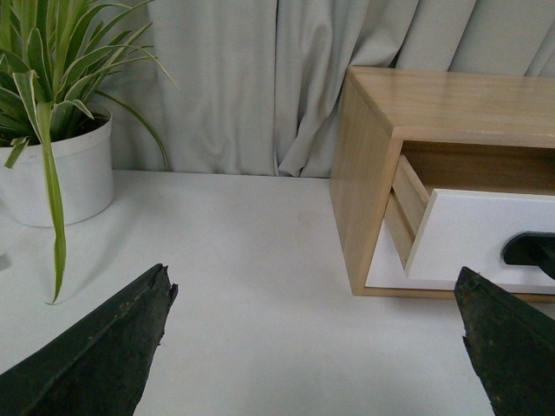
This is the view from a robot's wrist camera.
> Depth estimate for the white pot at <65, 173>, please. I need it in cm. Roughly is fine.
44 centimeters.
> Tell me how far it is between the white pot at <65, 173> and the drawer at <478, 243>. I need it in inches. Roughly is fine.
18 inches.
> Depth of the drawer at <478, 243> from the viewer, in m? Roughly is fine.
0.24 meters.
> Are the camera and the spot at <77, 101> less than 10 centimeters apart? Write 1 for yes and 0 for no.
0
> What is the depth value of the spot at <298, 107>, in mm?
545 millimeters.
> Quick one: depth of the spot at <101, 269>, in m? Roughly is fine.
0.42 meters.
